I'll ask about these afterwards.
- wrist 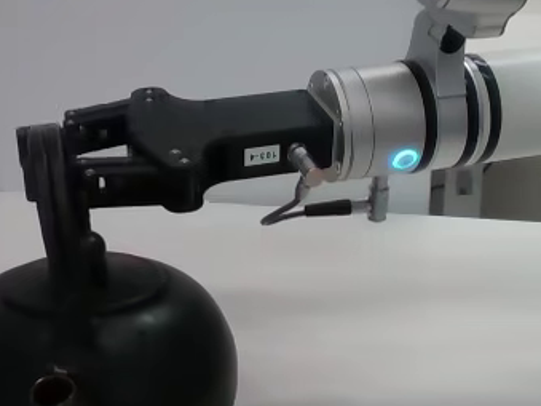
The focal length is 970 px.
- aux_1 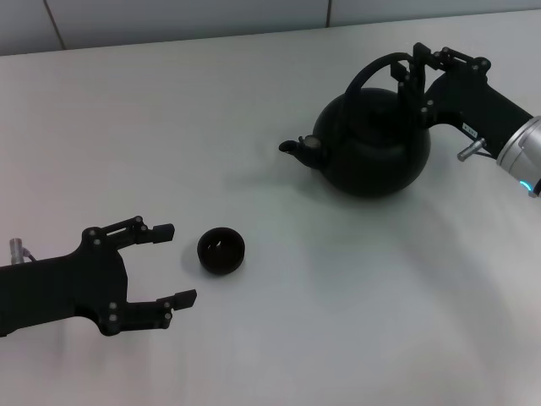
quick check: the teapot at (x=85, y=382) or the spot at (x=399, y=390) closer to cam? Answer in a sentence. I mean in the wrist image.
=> In the comparison between the teapot at (x=85, y=382) and the spot at (x=399, y=390), the closer to the camera is the teapot at (x=85, y=382).
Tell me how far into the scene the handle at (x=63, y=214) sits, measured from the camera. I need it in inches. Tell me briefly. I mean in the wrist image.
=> The depth of the handle at (x=63, y=214) is 15.7 inches.
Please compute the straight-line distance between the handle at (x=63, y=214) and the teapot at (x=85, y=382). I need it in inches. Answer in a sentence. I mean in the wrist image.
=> Going straight from the handle at (x=63, y=214) to the teapot at (x=85, y=382) covers 2.8 inches.
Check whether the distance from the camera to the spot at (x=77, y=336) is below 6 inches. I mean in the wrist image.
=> no
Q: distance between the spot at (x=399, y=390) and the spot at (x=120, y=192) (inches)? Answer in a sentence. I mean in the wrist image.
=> The distance separating the spot at (x=399, y=390) and the spot at (x=120, y=192) is roughly 7.8 inches.
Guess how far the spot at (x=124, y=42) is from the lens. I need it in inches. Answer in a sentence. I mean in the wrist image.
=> Looking through the camera, the spot at (x=124, y=42) is about 32.6 inches away.
